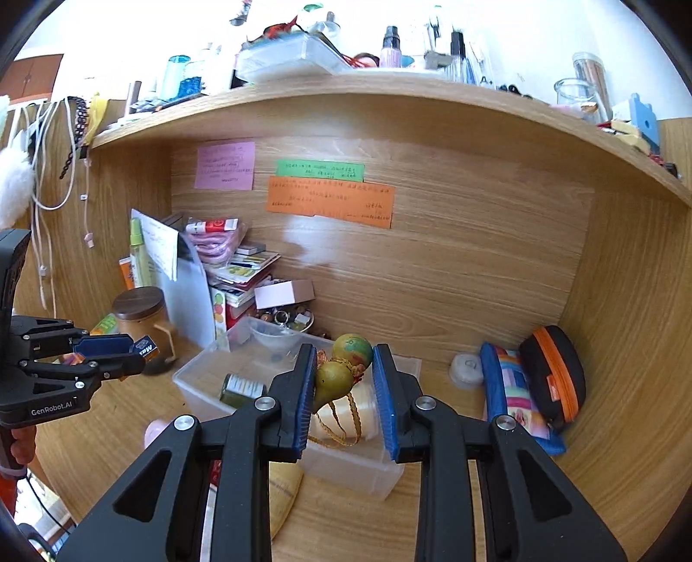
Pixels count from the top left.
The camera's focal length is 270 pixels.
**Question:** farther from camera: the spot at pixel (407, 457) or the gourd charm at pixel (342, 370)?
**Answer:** gourd charm at pixel (342, 370)

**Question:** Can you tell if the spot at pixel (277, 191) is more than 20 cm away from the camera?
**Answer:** yes

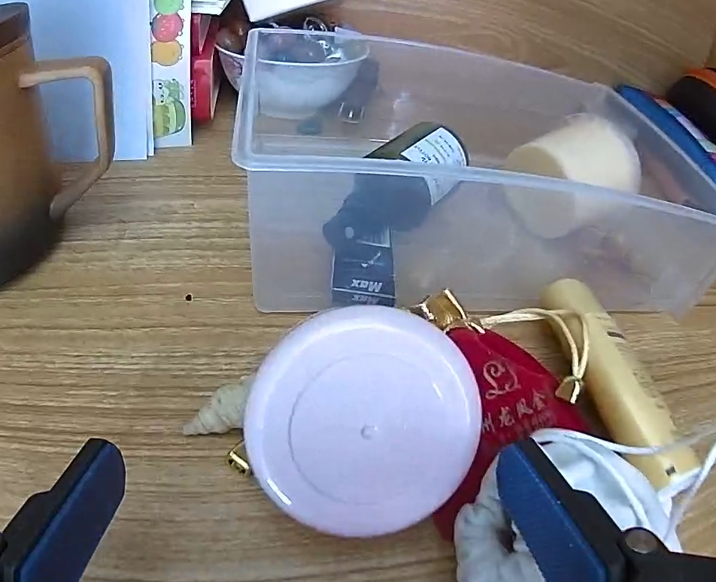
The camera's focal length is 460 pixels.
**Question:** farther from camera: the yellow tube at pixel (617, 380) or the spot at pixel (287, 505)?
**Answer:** yellow tube at pixel (617, 380)

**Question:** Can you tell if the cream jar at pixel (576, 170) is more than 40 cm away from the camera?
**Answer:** no

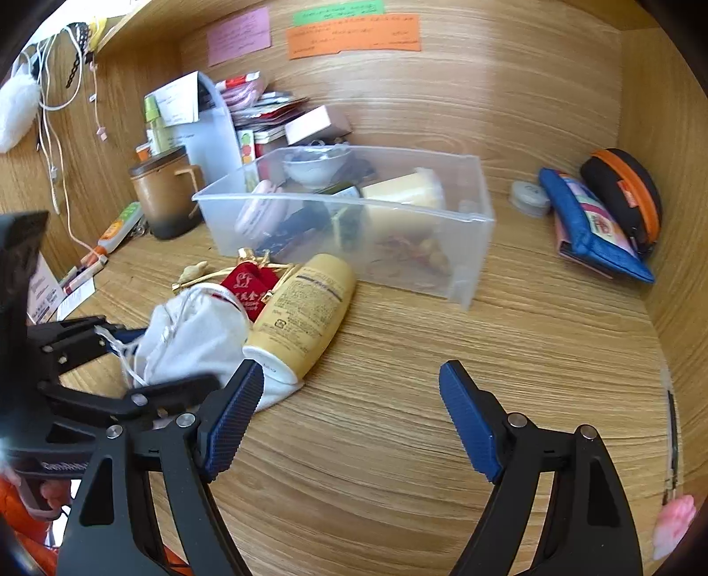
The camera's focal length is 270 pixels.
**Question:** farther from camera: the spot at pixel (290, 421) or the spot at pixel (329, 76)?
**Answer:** spot at pixel (329, 76)

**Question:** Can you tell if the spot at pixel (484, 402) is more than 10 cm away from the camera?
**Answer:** no

